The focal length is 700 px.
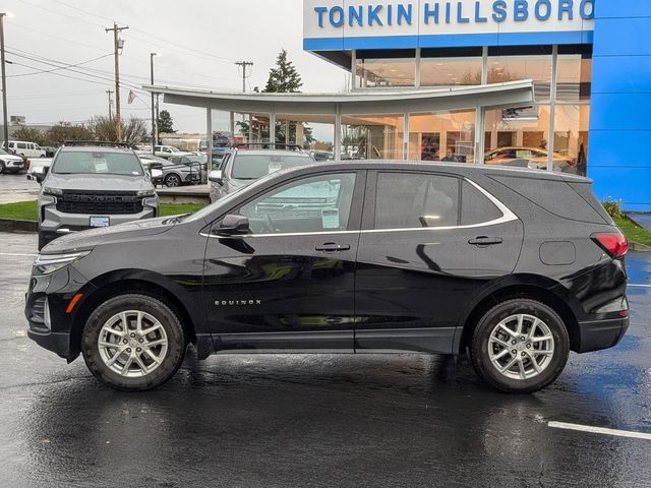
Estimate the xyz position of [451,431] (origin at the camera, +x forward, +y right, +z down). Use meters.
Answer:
(4.67, 0.83, 1.25)

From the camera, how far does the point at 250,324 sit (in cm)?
526

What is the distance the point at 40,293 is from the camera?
17.4 feet

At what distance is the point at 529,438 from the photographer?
4.56 metres

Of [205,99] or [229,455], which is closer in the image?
[229,455]

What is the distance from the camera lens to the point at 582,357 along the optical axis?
21.2 feet

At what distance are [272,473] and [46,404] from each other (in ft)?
6.56

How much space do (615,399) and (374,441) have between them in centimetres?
208

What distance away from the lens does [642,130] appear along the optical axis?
69.5ft

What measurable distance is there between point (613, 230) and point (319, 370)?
2637 mm

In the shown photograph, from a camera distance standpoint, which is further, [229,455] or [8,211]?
[8,211]

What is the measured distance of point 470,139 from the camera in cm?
2244

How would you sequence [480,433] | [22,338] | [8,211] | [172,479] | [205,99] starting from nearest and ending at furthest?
[172,479] → [480,433] → [22,338] → [8,211] → [205,99]

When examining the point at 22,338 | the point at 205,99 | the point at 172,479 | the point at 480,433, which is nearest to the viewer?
the point at 172,479

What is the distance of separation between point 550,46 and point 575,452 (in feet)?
74.6

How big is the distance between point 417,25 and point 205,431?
73.3 ft

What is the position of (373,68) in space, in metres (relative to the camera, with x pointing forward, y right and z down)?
(26.73, 1.84, -6.68)

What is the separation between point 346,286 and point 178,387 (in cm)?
154

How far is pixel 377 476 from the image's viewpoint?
397 centimetres

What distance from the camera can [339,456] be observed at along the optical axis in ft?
13.9

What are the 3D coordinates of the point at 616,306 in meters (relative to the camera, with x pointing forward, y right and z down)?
(5.41, 2.24, 0.48)

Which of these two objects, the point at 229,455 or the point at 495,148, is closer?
the point at 229,455

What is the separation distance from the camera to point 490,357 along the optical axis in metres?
5.34
